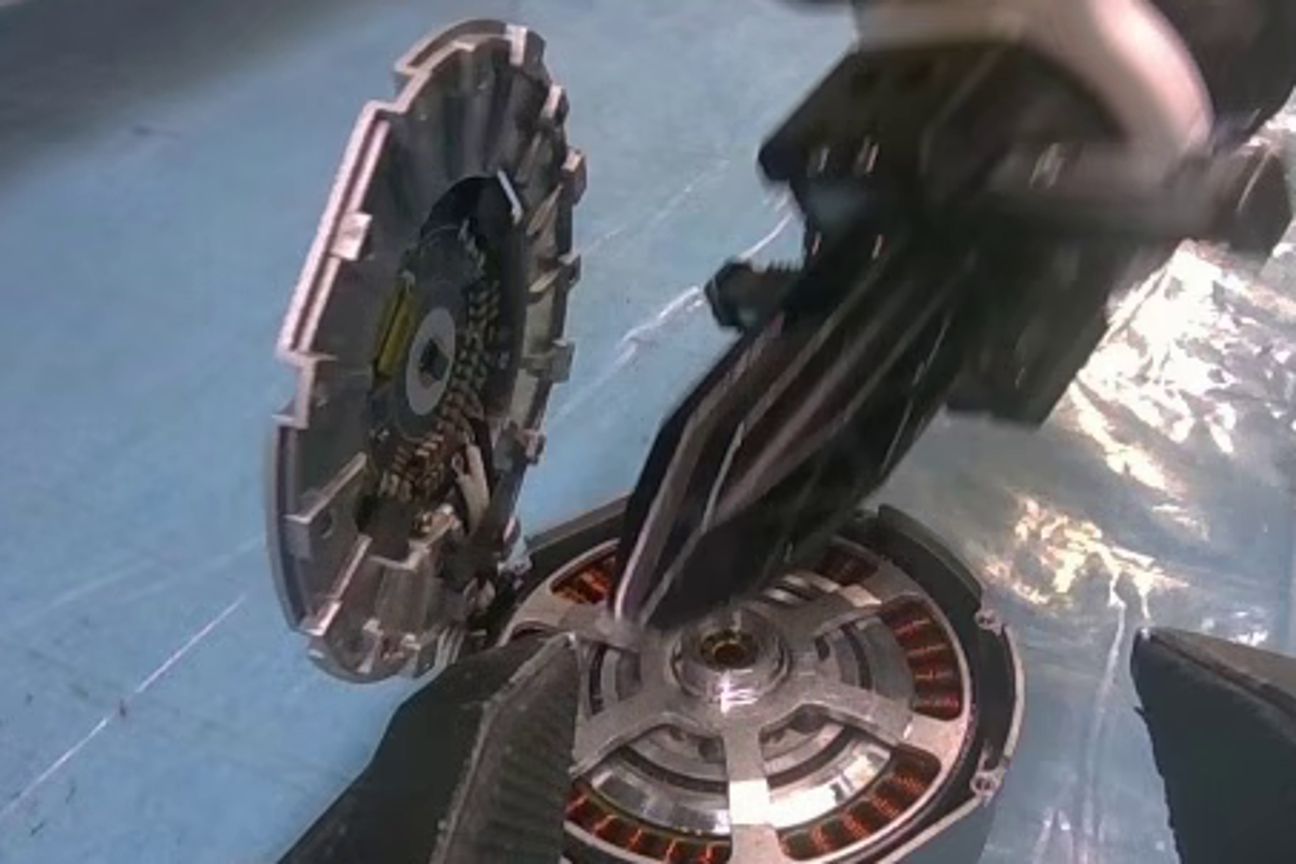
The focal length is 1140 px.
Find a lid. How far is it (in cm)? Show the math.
Pixel: (421, 339)
Edges: (326, 665), (526, 30)
Size in pixels = sqrt((526 - 326)^2 + (665 - 30)^2) = 666 px
Actual size ≈ 8.4 cm
Depth = focal length * actual size / size in pixels = 1140 * 8.4 / 666 = 14.4 cm
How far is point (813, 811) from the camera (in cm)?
16.5
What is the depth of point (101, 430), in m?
0.29
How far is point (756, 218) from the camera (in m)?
0.38
